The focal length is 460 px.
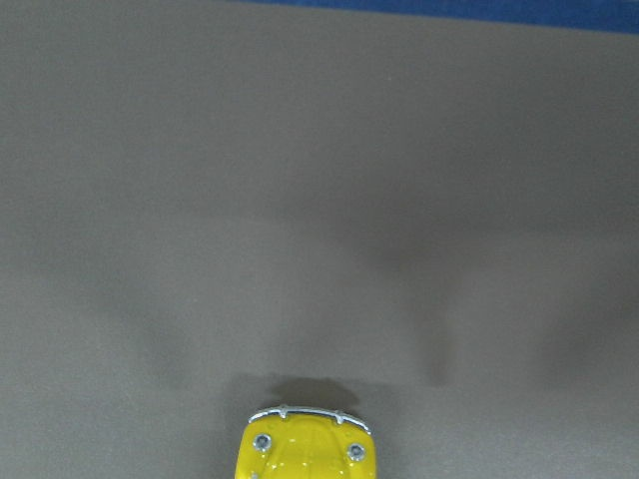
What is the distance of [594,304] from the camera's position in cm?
16.7

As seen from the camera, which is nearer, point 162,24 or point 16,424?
point 162,24

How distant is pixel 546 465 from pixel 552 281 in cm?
7.4

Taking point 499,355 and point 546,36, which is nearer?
point 546,36

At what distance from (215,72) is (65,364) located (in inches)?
4.60

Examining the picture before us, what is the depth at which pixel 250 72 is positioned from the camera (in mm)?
150

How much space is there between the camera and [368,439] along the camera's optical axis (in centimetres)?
16.1

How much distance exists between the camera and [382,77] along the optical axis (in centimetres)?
15.1

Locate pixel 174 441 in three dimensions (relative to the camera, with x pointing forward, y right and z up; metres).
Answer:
(0.174, -0.055, -0.075)

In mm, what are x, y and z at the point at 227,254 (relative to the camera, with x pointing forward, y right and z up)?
(161, -32, -5)

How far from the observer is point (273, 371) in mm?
170

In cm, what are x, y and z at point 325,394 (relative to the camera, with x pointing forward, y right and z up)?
(17.2, 0.2, -5.7)

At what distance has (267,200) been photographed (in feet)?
0.519

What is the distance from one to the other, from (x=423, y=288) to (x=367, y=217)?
33 millimetres

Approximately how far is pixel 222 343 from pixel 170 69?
0.095m

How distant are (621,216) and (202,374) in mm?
159

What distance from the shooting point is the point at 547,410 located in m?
0.175

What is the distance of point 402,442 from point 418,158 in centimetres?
10.6

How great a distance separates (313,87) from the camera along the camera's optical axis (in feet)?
0.497

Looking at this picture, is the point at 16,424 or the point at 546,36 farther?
the point at 16,424

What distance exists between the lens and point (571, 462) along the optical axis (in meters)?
0.179
